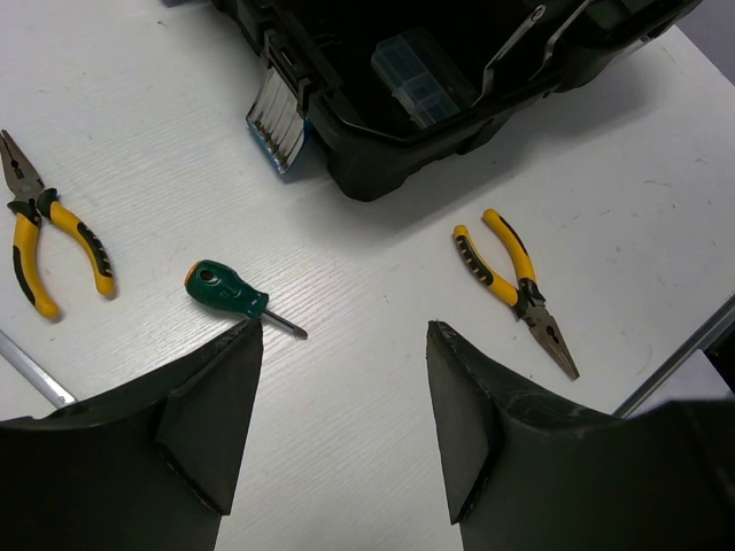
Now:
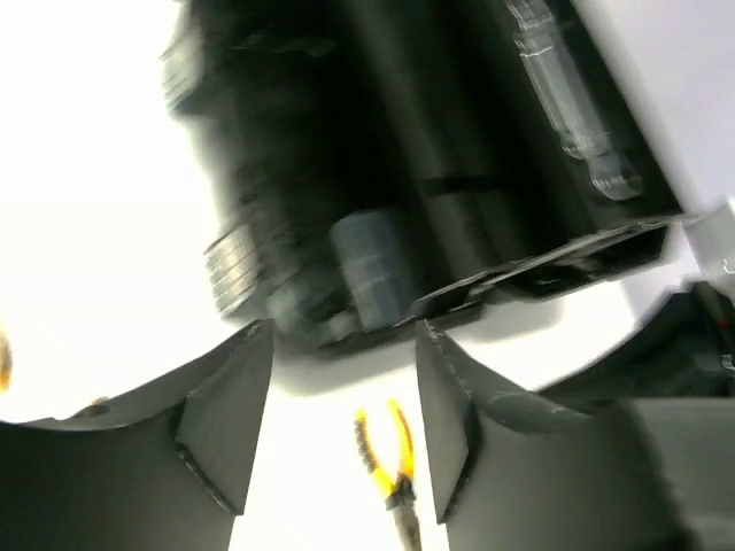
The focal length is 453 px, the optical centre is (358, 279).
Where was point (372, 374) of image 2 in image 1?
[460, 194]
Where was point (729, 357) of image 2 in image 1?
moved
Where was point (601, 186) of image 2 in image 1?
out of view
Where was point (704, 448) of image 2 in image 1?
on the gripper
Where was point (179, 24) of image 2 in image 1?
out of view
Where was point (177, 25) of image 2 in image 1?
out of view
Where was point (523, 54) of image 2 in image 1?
out of view
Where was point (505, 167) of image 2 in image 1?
out of view
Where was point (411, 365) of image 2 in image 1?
[497, 175]
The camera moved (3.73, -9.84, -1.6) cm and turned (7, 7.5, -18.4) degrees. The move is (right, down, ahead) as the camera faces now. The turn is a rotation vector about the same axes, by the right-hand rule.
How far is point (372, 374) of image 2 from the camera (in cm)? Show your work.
In image 1: (460, 194)
Lens distortion: small
Corrected for the turn = (460, 194) rotated by (-7, -7.5, 18.4) degrees = (411, 277)
Shift in y = 277 - 374 = -97 px
Pixels from centre = 277 - 279 = -2 px
Depth = (focal length × move down - pixels from centre × move ahead) / shift = (453 × (-9.84) - (-2) × (-1.6)) / (-97) = (-4457.52 - 3.2) / (-97) = -4460.72 / (-97) = 46.0 cm
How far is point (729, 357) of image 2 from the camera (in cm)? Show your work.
In image 1: it moved, so can't triangulate
Depth ≈ 22.7 cm
